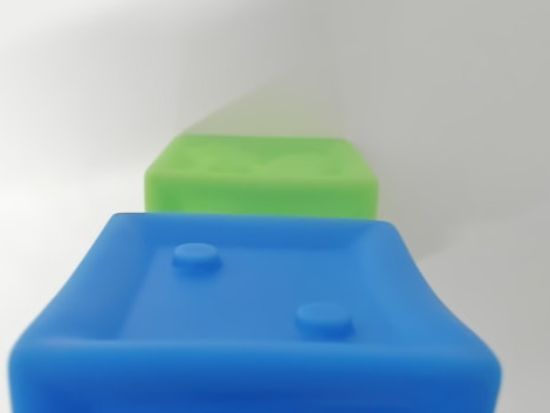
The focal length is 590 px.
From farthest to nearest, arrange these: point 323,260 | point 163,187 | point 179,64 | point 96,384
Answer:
point 179,64, point 163,187, point 323,260, point 96,384

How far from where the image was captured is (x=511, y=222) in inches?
7.69

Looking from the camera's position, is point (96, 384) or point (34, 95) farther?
point (34, 95)

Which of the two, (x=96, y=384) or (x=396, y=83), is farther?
(x=396, y=83)

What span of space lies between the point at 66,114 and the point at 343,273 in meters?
0.123

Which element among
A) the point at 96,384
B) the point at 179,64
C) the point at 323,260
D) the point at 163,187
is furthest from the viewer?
the point at 179,64

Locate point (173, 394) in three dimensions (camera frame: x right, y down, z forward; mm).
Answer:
(-12, 22, 69)

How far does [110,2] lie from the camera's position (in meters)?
0.175

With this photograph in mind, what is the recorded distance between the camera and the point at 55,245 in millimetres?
195

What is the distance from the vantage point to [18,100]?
18.2 cm

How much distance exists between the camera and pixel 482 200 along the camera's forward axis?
0.193 metres

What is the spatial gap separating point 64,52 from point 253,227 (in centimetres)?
10.5

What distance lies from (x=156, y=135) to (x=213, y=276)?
105 mm

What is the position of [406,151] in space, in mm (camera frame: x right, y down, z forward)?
(41, -17, 188)

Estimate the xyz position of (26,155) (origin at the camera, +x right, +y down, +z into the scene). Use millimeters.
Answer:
(-78, -16, 186)

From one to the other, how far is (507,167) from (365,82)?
0.053m

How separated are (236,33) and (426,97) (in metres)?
0.061

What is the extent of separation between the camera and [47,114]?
7.20 inches

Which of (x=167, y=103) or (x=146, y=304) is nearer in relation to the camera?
(x=146, y=304)

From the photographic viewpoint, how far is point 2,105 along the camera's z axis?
182 mm

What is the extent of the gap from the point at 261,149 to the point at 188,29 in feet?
0.142

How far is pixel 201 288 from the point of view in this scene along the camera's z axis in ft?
0.282

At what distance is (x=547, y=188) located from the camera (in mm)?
192
